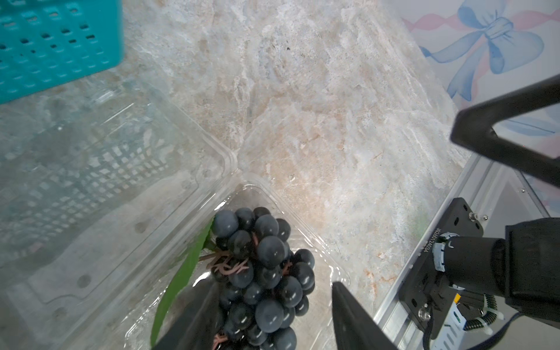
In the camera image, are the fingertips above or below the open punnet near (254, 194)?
below

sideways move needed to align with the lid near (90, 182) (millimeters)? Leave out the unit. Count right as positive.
-156

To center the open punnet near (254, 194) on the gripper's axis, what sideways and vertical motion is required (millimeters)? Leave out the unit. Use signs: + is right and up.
(-23, -21)

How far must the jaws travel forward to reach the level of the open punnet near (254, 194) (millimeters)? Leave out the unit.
119

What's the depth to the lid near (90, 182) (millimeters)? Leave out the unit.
165

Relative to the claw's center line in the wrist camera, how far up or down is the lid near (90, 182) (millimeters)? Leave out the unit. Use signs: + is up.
11

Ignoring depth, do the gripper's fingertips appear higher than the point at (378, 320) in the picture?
yes

